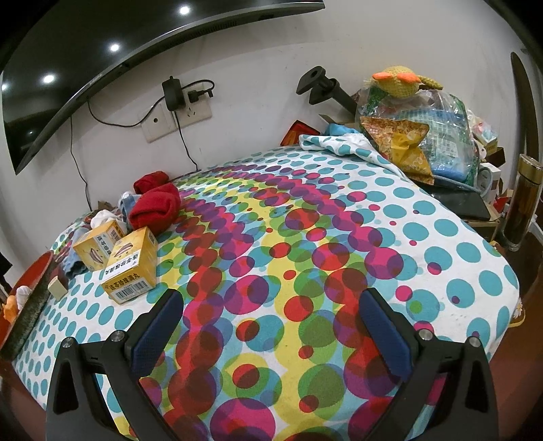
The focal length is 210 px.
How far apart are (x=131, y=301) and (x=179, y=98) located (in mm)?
387

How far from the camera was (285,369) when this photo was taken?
3.67 inches

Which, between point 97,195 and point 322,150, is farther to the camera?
point 97,195

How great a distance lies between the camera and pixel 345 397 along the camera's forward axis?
72 mm

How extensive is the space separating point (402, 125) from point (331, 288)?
0.276 m

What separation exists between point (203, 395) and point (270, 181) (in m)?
0.274

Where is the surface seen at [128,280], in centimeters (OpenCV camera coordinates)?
(-12.8, 4.5, 15.3)

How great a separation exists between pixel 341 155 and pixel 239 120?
9.54 inches

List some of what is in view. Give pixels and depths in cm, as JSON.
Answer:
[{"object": "rolled red sock", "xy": [154, 207], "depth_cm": 21.9}]

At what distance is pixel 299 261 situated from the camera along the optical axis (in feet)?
0.518

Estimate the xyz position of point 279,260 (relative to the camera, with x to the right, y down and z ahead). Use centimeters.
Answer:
(0.7, 2.4, 16.4)

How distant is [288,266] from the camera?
155 millimetres

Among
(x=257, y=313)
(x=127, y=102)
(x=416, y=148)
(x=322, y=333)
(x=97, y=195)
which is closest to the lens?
(x=322, y=333)

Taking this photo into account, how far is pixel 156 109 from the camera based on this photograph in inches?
14.42

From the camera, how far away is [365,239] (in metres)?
0.157

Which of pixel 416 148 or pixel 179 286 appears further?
pixel 416 148

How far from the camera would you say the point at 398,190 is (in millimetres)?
202

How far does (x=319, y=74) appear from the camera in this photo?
30.1 cm
